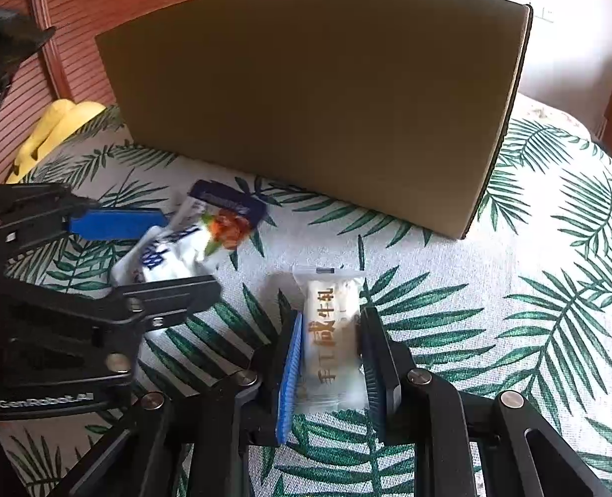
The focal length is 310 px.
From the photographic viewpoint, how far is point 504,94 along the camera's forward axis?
0.083 m

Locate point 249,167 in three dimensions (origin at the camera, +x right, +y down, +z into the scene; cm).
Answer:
(-3.7, -5.3, 19.3)

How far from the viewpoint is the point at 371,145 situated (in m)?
0.133

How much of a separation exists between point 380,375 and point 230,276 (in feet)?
0.307

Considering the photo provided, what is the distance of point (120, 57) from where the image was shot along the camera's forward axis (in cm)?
16.9

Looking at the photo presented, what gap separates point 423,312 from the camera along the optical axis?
0.411 feet

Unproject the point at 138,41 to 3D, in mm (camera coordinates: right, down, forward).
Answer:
(-115, -136, 148)

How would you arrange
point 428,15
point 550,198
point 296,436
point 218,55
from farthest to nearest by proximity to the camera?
point 550,198 → point 218,55 → point 296,436 → point 428,15

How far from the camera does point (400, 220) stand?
16.1cm

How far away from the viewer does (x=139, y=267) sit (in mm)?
136

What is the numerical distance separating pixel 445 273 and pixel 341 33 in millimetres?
117

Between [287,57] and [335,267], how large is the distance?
10.1 cm

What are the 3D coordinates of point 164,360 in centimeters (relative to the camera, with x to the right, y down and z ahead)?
(-6.4, 5.0, 12.0)

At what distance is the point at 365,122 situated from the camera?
12.5cm

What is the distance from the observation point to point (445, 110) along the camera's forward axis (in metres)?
0.101

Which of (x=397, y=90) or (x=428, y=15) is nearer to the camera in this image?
(x=428, y=15)

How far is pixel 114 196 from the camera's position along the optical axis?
20.5 centimetres

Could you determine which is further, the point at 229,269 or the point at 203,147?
the point at 203,147

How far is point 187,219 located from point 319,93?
9.4 centimetres

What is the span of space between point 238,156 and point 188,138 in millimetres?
49

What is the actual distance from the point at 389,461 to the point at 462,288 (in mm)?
85

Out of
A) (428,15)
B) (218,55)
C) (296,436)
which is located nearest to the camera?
(428,15)
